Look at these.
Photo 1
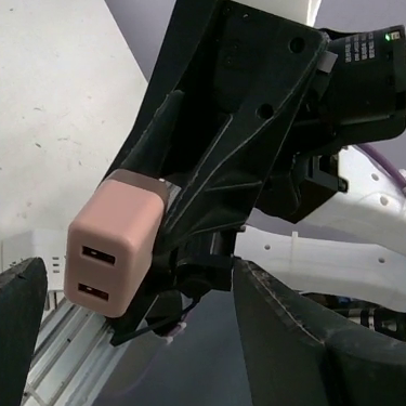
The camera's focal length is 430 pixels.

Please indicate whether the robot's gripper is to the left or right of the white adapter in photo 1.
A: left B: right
B: right
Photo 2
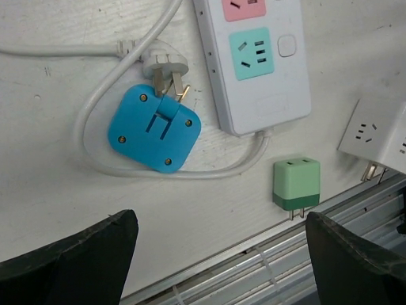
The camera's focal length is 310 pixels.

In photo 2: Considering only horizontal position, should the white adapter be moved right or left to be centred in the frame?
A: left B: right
A: left
